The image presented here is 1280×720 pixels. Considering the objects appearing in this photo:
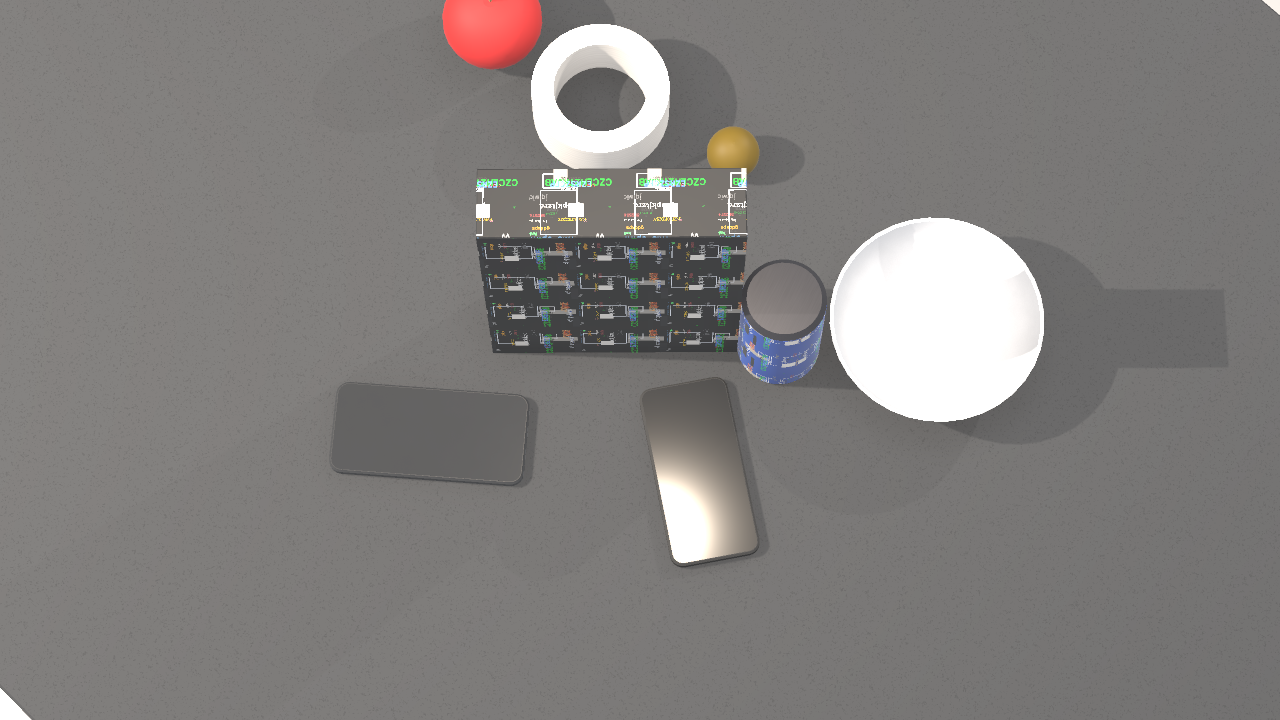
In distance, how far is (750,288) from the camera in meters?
2.458

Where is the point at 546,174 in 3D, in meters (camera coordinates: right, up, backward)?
(-0.068, 0.135, -2.324)

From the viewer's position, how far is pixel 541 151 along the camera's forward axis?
8.606 feet

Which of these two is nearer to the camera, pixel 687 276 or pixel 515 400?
pixel 687 276

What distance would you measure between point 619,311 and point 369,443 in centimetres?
23.5

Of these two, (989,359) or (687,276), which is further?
(989,359)

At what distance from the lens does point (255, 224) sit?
8.544 ft

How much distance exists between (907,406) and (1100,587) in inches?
8.16

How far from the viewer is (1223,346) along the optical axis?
8.439 ft

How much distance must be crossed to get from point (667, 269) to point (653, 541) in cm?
25.7

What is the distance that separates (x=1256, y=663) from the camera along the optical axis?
8.184 feet

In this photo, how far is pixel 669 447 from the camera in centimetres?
253.9

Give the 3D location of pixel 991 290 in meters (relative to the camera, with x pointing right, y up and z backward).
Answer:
(0.282, 0.056, -2.571)

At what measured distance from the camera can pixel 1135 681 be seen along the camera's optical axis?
2.490m

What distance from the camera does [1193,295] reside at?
101.78 inches

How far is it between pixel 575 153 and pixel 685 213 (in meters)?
0.289
